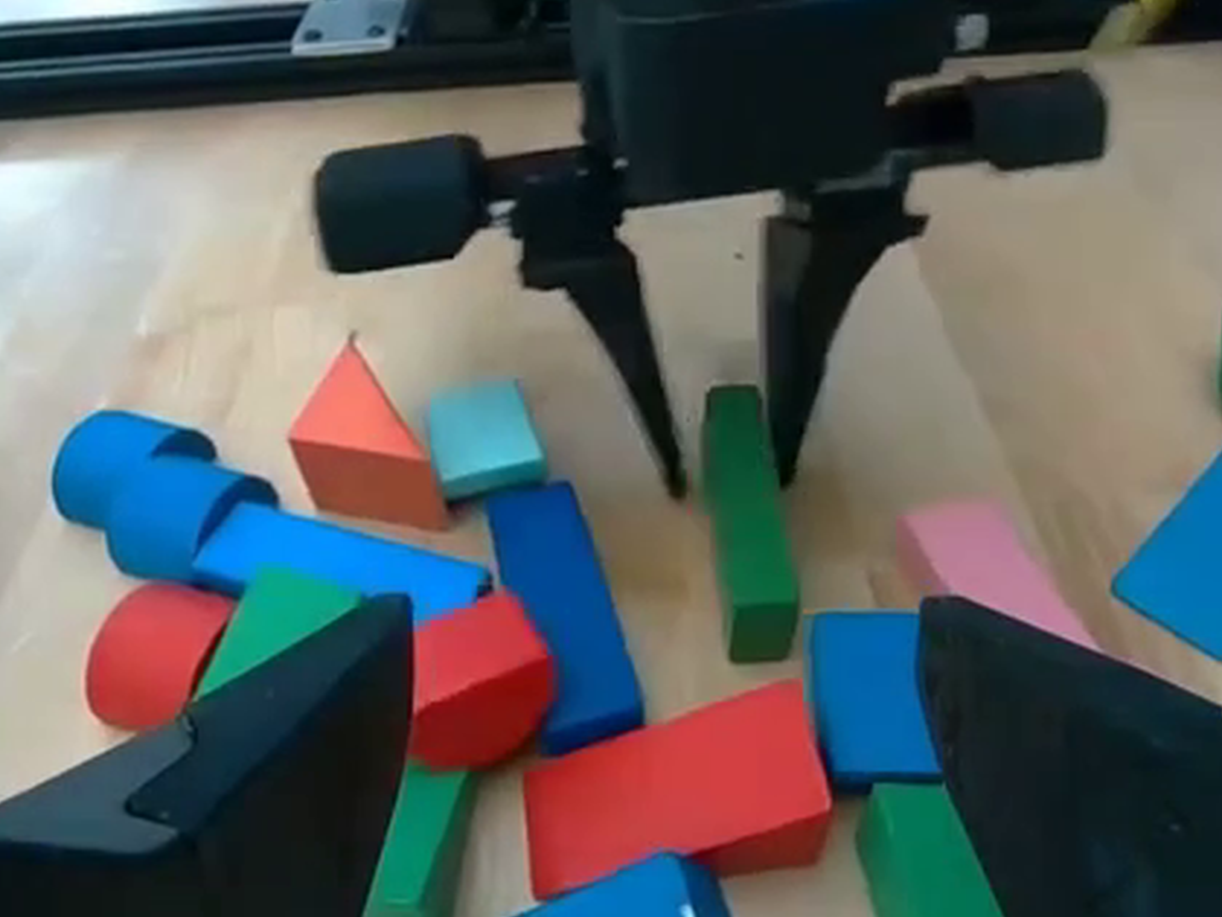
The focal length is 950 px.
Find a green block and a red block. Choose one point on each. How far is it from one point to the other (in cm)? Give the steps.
Green block: at (755, 566), depth ≈ 22.5 cm
Red block: at (702, 787), depth ≈ 18.8 cm
Difference in the image plane ≈ 4.5 cm
Depth difference = 22.5 - 18.8 = 3.7 cm
Total distance = √(difference in the image plane² + depth difference²) = √(4.5² + 3.7²) = 5.8 cm
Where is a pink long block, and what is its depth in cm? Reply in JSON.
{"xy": [967, 557], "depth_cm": 22.8}
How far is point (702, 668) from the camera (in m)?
0.228
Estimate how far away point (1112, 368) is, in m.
0.292
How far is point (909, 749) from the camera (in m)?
0.188
